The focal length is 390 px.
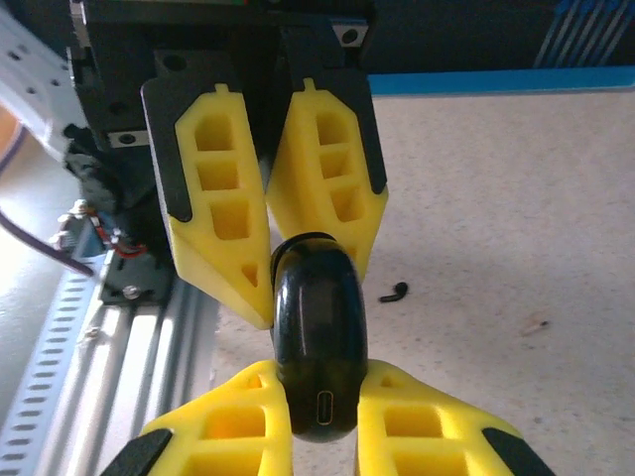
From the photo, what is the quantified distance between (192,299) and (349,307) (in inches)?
13.68

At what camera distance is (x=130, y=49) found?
0.106m

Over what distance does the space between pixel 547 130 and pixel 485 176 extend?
0.143 metres

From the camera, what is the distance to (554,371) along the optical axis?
0.348m

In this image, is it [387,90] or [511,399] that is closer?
[511,399]

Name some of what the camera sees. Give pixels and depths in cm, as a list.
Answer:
- table (516, 198): 46.9 cm
- charging case (317, 337): 7.8 cm

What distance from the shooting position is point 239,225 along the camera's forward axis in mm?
108

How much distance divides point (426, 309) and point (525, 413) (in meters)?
0.119

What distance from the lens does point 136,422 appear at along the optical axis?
0.328 meters

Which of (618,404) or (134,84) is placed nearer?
(134,84)

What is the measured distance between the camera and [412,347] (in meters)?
0.363

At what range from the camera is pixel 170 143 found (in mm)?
99

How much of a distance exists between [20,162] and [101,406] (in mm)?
381

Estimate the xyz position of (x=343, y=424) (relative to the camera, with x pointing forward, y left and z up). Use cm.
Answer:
(8.1, -0.5, -3.8)

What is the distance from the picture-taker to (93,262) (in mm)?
423

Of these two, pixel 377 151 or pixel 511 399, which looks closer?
pixel 377 151

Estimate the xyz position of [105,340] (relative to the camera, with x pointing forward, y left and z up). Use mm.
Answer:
(370, 205, -95)

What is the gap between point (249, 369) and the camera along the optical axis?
0.085 metres
